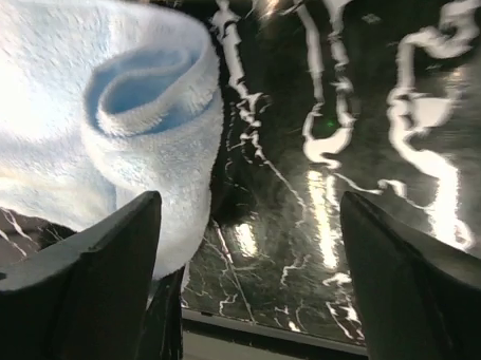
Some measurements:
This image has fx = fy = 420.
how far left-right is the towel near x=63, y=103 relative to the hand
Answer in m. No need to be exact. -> Left by 0.10 metres.
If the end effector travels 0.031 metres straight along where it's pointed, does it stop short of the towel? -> Yes.
